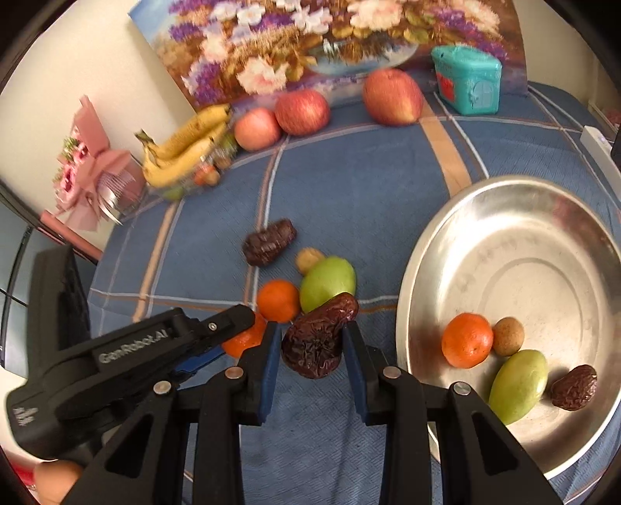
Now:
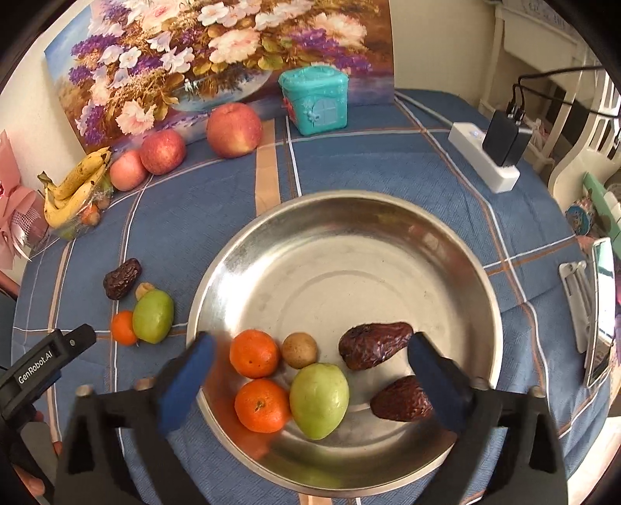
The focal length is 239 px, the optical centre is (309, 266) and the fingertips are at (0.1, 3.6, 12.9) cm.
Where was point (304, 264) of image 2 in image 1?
[500, 247]
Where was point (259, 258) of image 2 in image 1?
[461, 235]
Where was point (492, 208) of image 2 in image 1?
out of view
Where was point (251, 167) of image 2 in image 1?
[423, 137]
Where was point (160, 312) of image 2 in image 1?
[347, 285]
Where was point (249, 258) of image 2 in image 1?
[452, 234]
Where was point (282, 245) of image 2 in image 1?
[481, 225]
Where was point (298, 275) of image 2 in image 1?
[496, 258]
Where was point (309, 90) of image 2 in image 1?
[473, 70]
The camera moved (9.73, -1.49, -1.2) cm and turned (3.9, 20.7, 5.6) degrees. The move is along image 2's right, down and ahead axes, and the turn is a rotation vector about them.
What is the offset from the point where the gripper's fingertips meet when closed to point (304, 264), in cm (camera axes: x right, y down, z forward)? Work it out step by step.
In image 1: (500, 247)
Lens distortion: too large to triangulate
Depth: about 20.7 cm
Right of the camera = (x - centre x) * depth / focal length = (304 - 309) * 20.7 / 239 = -0.4 cm
Down from the camera = (y - centre y) * depth / focal length = (264 - 266) * 20.7 / 239 = -0.2 cm
Offset = (right, down, depth) - fingertips = (-0.4, -0.2, 20.7) - (0.1, 3.6, 12.9) = (-0.5, -3.8, 7.8) cm
If I closed now, would that point be between the fingertips? no
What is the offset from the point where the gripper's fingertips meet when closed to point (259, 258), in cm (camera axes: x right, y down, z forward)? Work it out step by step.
In image 1: (461, 235)
Lens distortion: too large to triangulate
Depth: about 20.2 cm
Right of the camera = (x - centre x) * depth / focal length = (259 - 309) * 20.2 / 239 = -4.2 cm
Down from the camera = (y - centre y) * depth / focal length = (258 - 266) * 20.2 / 239 = -0.7 cm
Offset = (right, down, depth) - fingertips = (-4.2, -0.7, 20.2) - (0.1, 3.6, 12.9) = (-4.3, -4.3, 7.3) cm
If I closed now, would that point be between the fingertips? no
